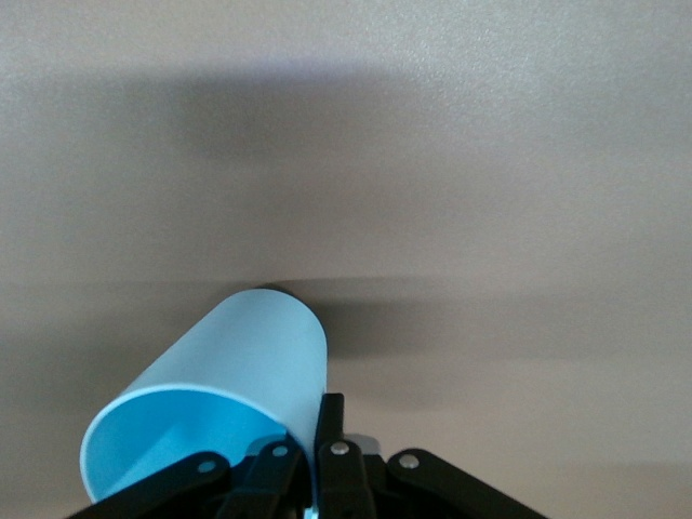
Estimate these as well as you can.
camera depth of the cup at pixel (238, 362):
5.1 in
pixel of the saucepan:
no saucepan in view
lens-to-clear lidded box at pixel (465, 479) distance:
clear lidded box not found
depth order pixel (117, 442) vs pixel (598, 393) - farther:
pixel (598, 393)
viewer distance to pixel (529, 421):
8.7 in
